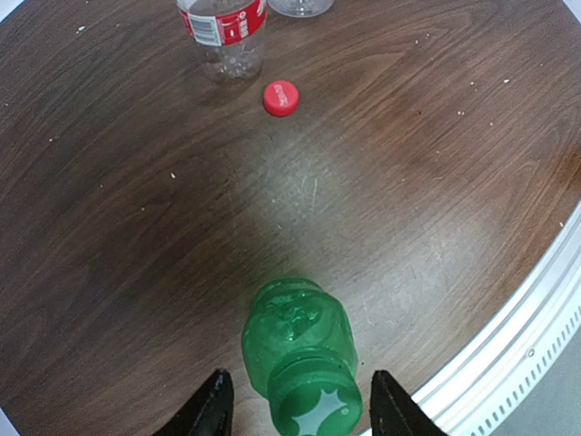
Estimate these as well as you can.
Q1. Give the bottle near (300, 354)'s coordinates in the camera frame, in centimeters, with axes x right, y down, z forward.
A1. (0.0, 4.3, 9.6)

